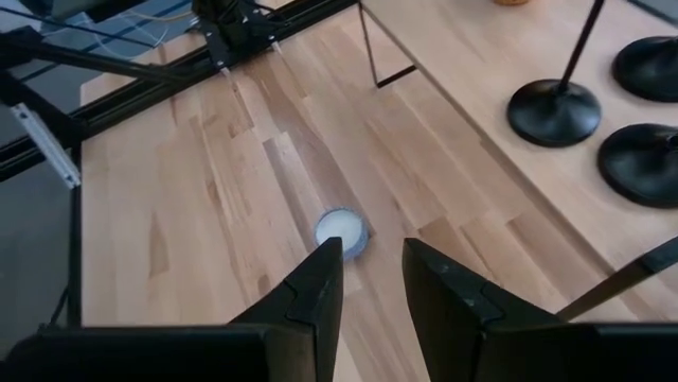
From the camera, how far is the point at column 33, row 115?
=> 574mm
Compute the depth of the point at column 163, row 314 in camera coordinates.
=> 439mm
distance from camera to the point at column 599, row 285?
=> 239mm
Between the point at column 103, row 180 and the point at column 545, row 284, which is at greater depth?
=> the point at column 103, row 180
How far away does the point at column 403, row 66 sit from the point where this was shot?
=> 559mm
